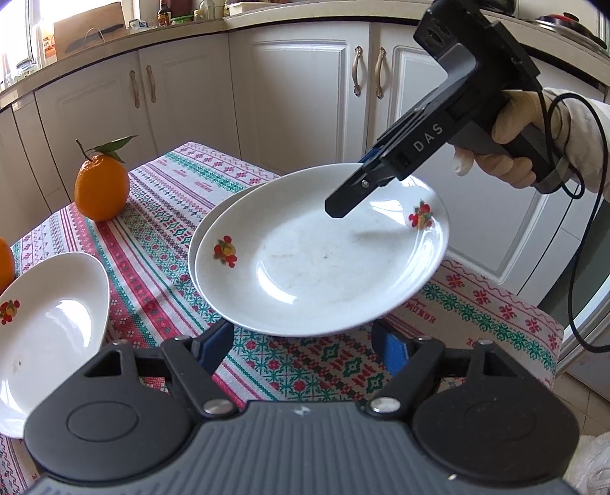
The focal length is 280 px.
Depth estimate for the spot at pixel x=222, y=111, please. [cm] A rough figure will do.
around 103cm
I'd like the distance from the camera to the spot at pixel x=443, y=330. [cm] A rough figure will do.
around 19cm
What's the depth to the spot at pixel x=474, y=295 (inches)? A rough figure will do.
around 8in
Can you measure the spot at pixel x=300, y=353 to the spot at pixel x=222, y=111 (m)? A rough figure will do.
around 1.13m
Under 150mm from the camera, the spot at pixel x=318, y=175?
no
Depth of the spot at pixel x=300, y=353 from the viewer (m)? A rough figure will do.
around 0.18m
